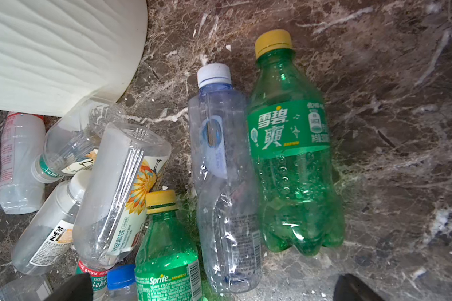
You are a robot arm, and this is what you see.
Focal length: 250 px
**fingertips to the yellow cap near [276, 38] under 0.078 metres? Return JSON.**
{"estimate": false}

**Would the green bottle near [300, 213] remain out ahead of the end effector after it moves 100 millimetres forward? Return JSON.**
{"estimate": false}

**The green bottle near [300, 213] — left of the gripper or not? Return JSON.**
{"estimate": false}

